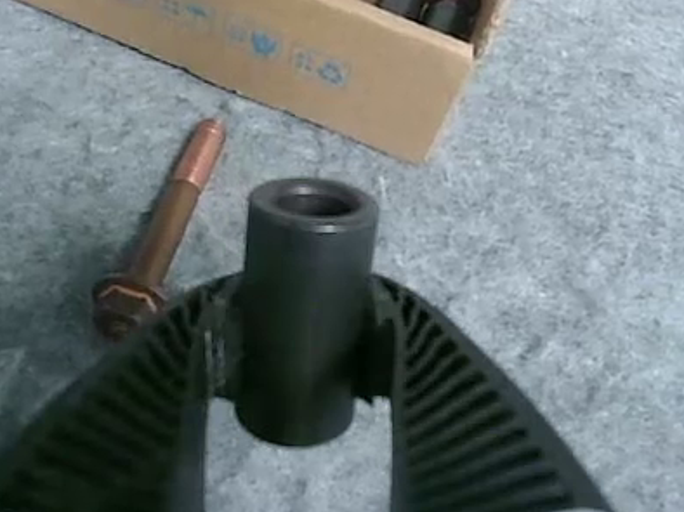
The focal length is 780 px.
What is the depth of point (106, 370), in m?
0.098
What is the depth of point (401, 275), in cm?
22.7
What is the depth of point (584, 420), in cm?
20.9
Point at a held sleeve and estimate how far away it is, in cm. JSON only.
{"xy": [308, 285], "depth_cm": 11.4}
